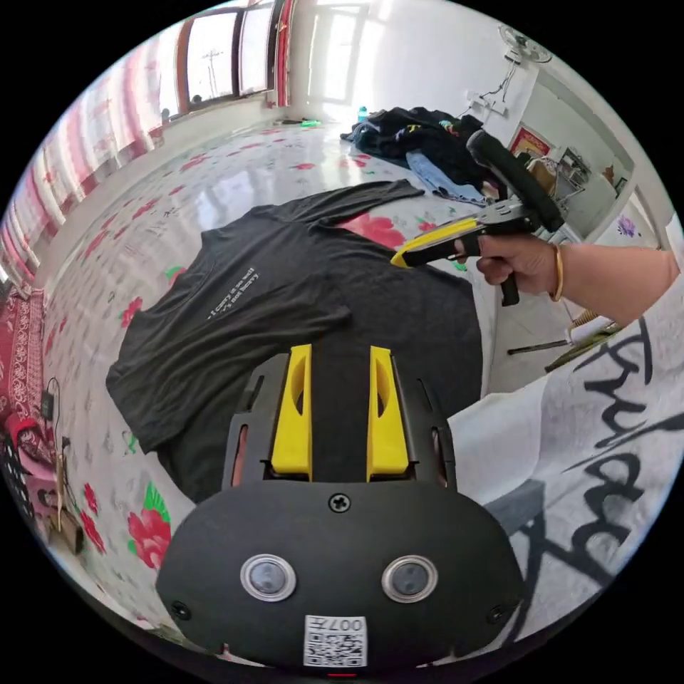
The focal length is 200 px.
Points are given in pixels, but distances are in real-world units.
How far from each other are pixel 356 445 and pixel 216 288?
1.154ft

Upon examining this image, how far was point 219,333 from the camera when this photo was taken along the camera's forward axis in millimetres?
276

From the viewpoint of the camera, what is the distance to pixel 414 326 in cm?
30.5

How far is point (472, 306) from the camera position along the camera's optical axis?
331mm

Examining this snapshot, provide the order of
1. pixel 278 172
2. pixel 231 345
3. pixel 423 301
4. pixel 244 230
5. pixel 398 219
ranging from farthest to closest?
1. pixel 278 172
2. pixel 398 219
3. pixel 244 230
4. pixel 423 301
5. pixel 231 345

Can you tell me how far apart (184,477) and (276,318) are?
275mm

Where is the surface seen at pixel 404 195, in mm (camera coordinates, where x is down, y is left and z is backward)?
(-467, -187, -494)

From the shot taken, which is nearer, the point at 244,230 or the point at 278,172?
the point at 244,230

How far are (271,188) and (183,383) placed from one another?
601mm

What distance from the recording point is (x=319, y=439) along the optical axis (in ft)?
0.778

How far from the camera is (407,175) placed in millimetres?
599

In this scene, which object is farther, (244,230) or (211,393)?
(244,230)

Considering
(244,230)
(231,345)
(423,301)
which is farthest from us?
(244,230)

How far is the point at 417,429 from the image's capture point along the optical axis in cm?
7.2

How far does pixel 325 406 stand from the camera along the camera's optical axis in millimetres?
254

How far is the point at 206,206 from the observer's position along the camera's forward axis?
444 mm

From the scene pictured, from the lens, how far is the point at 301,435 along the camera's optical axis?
70mm

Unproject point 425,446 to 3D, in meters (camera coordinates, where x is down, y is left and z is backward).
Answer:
(0.037, -0.031, -0.066)

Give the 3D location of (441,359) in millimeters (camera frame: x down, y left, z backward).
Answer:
(18, -150, -285)

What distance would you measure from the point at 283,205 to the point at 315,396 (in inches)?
18.82

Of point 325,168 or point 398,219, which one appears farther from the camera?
point 325,168

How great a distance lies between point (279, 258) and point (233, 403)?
0.864 feet

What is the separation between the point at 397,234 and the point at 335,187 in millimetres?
289
